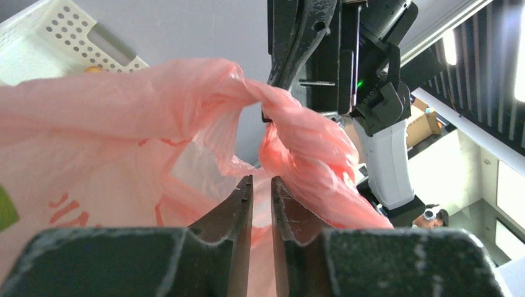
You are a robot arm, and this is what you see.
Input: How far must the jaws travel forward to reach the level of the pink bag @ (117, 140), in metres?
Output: 0.005m.
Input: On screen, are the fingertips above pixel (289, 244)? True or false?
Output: True.
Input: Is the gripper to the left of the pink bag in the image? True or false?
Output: False.
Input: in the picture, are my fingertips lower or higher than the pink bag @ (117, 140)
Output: Lower.
